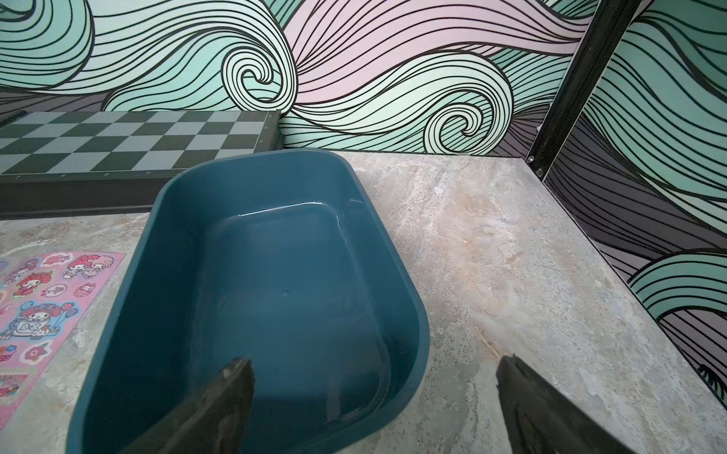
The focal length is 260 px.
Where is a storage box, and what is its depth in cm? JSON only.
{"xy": [177, 235], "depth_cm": 22.7}
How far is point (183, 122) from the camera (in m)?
0.353
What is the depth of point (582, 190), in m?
0.407
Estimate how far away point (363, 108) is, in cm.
43.4
